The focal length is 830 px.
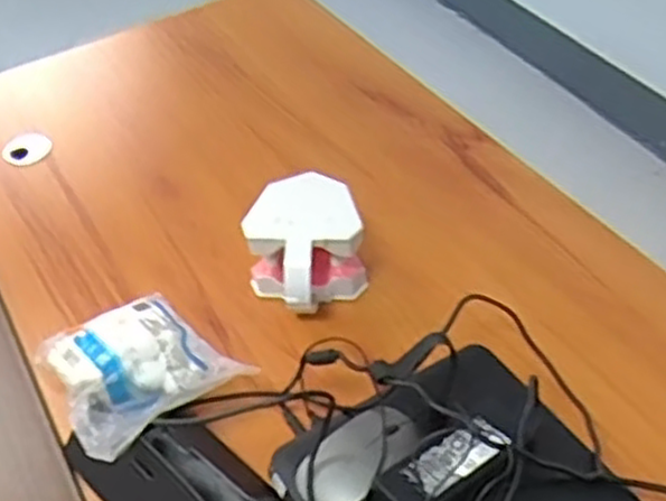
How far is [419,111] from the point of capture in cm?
106.7

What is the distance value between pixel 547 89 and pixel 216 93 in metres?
1.491

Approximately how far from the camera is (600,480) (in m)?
0.647

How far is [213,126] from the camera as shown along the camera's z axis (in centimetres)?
107.8

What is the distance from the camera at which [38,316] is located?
2.770 feet

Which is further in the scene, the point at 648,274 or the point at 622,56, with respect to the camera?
the point at 622,56

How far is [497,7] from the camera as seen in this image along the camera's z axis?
8.382 feet

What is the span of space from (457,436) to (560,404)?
0.139 metres

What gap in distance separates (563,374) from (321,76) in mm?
562

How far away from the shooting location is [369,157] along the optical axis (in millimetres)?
1003

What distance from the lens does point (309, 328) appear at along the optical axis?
82.2 centimetres

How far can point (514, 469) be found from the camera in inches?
22.89

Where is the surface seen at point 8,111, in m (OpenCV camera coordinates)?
(-0.438, -0.187, 1.100)

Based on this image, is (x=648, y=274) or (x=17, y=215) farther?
(x=17, y=215)

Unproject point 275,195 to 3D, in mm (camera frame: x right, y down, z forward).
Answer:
(-56, -54, 810)

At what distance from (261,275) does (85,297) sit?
0.623 feet

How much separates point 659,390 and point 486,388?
0.536 feet

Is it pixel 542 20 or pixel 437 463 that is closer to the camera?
pixel 437 463

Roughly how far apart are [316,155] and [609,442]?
19.28 inches

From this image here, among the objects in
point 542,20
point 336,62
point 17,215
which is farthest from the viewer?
point 542,20

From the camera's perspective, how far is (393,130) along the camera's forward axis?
1.052m

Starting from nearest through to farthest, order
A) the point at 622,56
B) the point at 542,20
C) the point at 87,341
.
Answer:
the point at 87,341 < the point at 622,56 < the point at 542,20

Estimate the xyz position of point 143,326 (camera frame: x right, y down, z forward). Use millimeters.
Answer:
(-174, 70, 758)
